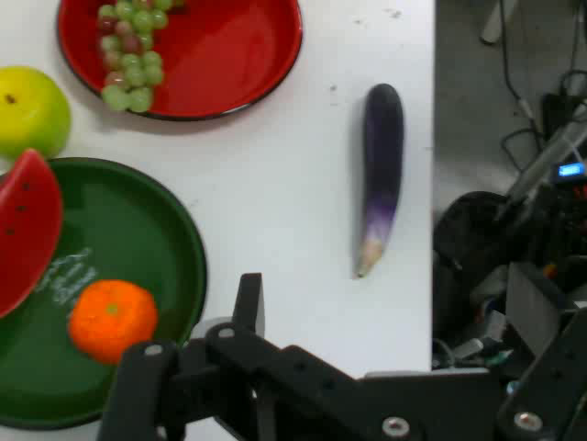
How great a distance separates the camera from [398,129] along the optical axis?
0.525m

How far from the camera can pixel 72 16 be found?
1.774 feet

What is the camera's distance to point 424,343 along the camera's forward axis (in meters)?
0.485

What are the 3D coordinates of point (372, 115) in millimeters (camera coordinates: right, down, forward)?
(75, -100, 530)

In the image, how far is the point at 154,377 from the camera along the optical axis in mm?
116

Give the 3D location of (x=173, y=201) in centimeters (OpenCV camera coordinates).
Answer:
(-10.3, -1.6, 47.7)

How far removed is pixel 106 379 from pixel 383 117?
33.3 centimetres

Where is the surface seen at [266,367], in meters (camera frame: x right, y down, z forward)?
(-0.006, 0.031, 0.115)

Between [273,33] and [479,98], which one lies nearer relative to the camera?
[273,33]

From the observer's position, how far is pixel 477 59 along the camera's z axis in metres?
1.611

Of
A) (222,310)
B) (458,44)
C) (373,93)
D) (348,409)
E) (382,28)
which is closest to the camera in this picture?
(348,409)

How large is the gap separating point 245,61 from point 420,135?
196mm

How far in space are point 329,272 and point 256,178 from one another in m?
0.114

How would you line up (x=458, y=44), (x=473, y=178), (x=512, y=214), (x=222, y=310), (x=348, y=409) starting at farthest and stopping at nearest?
(x=458, y=44) > (x=473, y=178) > (x=512, y=214) > (x=222, y=310) > (x=348, y=409)

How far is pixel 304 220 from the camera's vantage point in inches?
20.40

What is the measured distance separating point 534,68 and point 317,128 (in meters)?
1.291

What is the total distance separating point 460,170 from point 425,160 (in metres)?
0.942

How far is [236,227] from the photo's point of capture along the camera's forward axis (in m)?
0.508

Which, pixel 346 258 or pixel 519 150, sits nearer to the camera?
pixel 346 258

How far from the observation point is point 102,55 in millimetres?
541

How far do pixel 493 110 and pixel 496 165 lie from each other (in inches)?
7.03

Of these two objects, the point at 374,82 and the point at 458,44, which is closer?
the point at 374,82

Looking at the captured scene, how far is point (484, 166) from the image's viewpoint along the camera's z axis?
1459 millimetres
